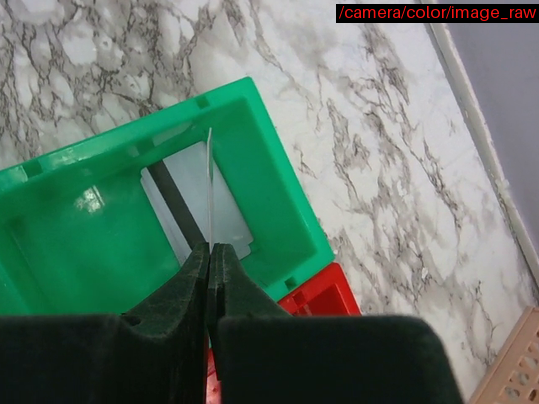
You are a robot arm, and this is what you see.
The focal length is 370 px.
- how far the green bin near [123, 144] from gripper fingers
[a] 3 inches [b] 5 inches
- a
